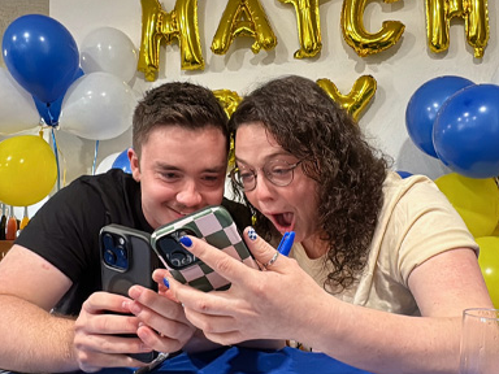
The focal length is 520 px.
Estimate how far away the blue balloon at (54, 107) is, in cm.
289.6
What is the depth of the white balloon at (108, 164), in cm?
281.9
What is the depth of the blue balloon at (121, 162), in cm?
257.3
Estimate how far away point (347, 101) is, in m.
2.803
